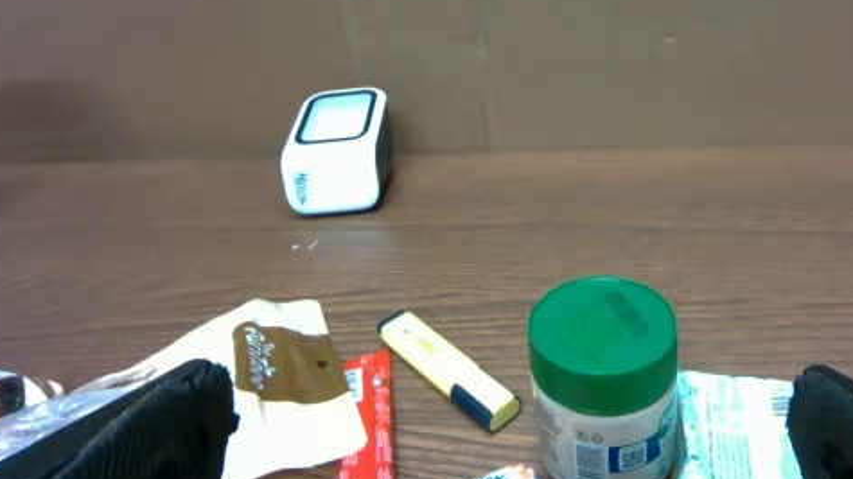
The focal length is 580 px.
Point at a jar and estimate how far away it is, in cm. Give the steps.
Pixel: (600, 325)
Edge pixels: (534, 389), (674, 389)
Apparent span = 674 - 534 = 140 px
Actual span ≈ 5.8 cm
Depth = focal length × actual span / apparent span = 580 × 5.8 / 140 = 24.0 cm
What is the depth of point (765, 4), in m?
0.54
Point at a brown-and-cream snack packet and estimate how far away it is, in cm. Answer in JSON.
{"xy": [270, 341], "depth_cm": 35.3}
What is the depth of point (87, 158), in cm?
78.3
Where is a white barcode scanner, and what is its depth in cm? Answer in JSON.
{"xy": [336, 151], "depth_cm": 53.2}
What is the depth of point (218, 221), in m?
0.57
